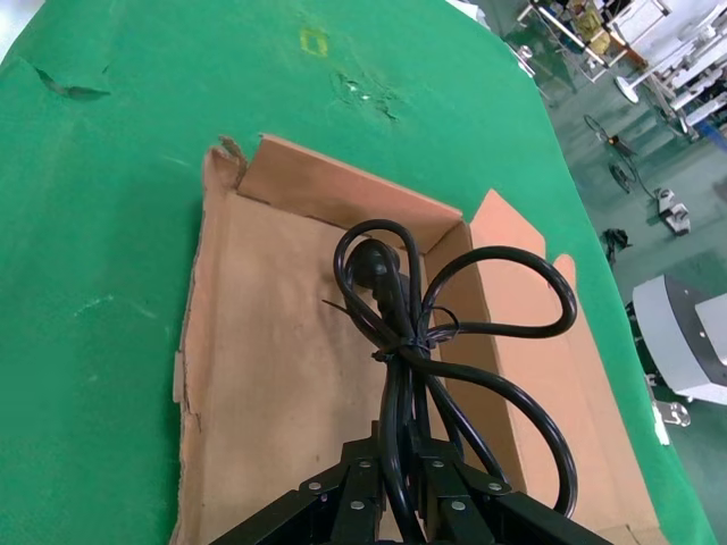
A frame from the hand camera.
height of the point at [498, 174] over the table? Its height is 0.0 cm.
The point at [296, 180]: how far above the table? It's 3.2 cm up.
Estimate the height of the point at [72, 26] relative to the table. Its height is 2.2 cm.
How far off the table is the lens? It's 24.9 cm up.
